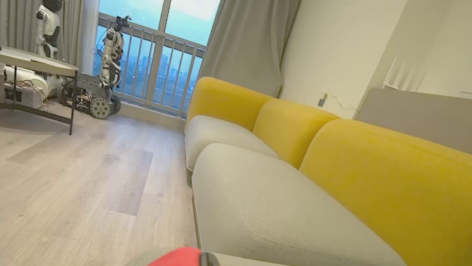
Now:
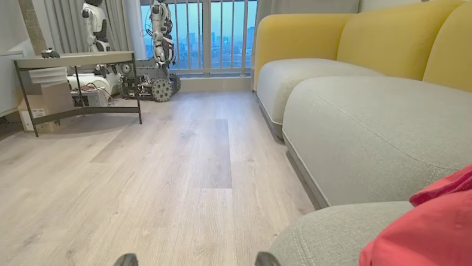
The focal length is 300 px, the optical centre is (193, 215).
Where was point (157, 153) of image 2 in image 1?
[77, 168]
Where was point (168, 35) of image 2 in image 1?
[117, 61]
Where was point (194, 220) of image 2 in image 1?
[93, 237]
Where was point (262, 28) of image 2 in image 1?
[199, 85]
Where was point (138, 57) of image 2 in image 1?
[84, 72]
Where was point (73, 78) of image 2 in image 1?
[11, 69]
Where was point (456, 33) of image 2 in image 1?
[323, 140]
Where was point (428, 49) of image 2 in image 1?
[306, 145]
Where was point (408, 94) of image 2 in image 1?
[274, 177]
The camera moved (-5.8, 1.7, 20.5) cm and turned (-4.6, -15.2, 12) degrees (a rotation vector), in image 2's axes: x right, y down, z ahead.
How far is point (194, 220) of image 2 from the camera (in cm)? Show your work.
Match in image 1: (93, 237)
Lens distortion: small
Without the rotation = (93, 237) rotated by (4.6, 15.2, -12) degrees = (180, 224)
Parallax in x = 180 - 194 = -14 px
Pixels from centre = 180 - 193 = -13 px
Depth = (focal length · move right - pixels from centre · move ahead) / parallax = (300 · (-5.8) - (-13) · 20.5) / (-14) = (-1740 - (-266.5)) / (-14) = -1473.5 / (-14) = 105.2 cm
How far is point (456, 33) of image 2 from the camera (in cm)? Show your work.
Match in image 1: (323, 140)
Lens distortion: too large to triangulate
Estimated depth ≈ 114.2 cm
